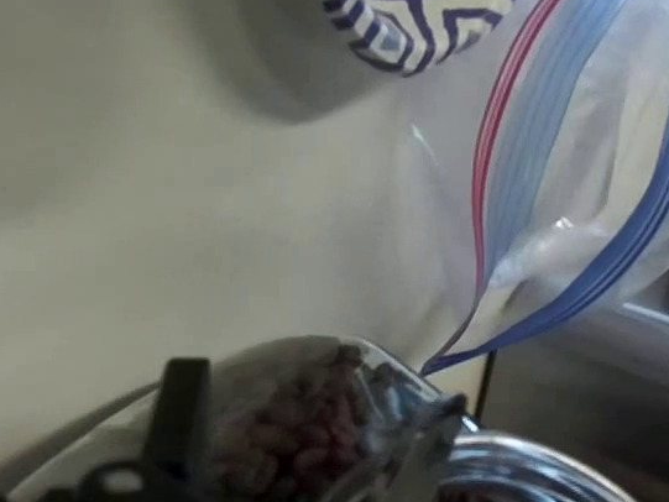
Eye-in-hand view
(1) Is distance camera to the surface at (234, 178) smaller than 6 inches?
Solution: no
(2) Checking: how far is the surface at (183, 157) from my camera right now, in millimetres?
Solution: It's 267 millimetres away.
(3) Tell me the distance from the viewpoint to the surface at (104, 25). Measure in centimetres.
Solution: Around 23.1 centimetres.
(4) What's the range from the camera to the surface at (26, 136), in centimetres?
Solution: Roughly 22.2 centimetres from the viewpoint.
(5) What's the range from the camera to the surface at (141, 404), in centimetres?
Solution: Maybe 26.3 centimetres.
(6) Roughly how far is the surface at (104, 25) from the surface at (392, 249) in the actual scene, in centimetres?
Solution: Roughly 18.0 centimetres.
